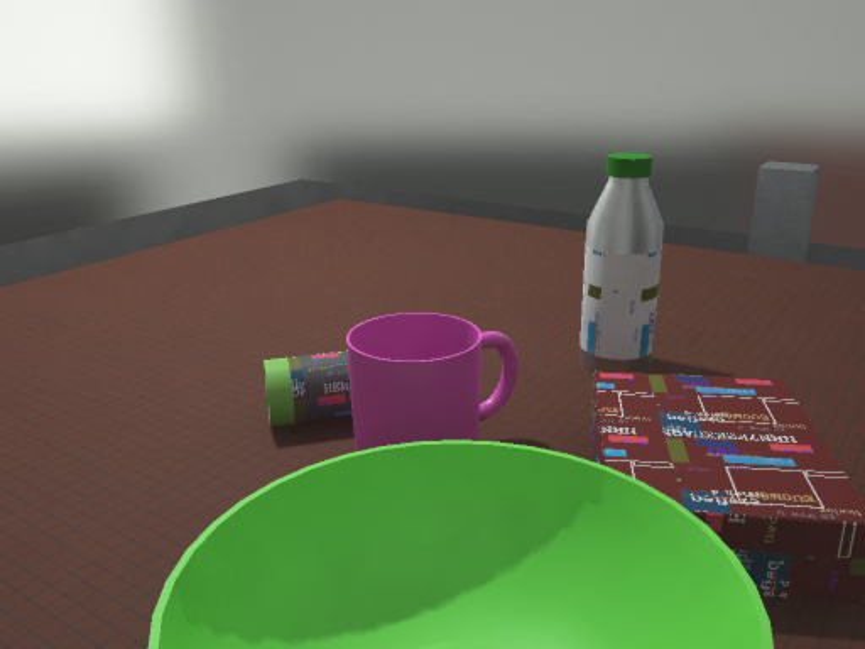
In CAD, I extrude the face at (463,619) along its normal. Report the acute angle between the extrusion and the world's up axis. 14 deg.
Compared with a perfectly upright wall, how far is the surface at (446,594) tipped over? 54 deg.
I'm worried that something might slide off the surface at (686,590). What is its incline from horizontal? 65 deg.
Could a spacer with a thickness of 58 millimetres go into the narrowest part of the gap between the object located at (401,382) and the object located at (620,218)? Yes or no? Yes.
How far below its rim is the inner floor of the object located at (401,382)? 74 millimetres.
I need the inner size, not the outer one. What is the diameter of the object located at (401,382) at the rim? 73 millimetres.
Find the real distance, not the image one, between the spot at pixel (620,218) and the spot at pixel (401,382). 218 millimetres.
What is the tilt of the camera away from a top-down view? 70 deg.
